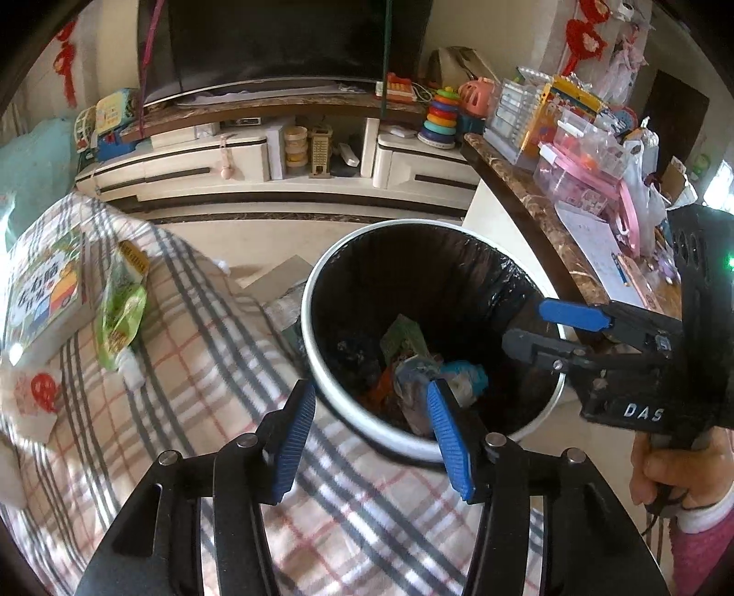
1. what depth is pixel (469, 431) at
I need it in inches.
Maybe 3.1in.
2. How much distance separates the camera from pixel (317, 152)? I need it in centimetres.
Depth: 94.9cm.
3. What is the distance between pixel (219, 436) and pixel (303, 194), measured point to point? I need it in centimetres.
Estimated: 106.7cm.
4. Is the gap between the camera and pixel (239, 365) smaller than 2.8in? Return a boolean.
false
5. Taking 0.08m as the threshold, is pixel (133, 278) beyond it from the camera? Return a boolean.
true
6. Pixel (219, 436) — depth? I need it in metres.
Maybe 0.143m.
